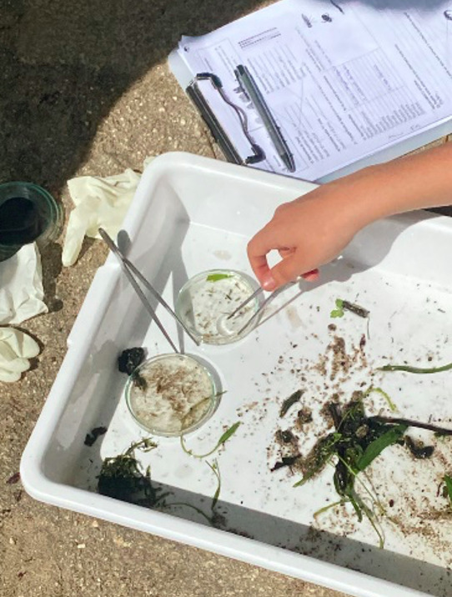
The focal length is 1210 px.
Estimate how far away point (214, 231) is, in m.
1.302
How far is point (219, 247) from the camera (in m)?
1.300
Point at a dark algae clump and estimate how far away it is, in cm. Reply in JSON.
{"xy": [128, 478], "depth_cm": 121.1}
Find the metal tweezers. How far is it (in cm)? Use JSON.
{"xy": [141, 294], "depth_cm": 121.9}
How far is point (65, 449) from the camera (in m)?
1.189
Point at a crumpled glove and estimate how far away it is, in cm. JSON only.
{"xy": [97, 208], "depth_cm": 136.7}
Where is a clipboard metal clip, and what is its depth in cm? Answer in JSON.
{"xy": [216, 124], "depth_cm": 136.4}
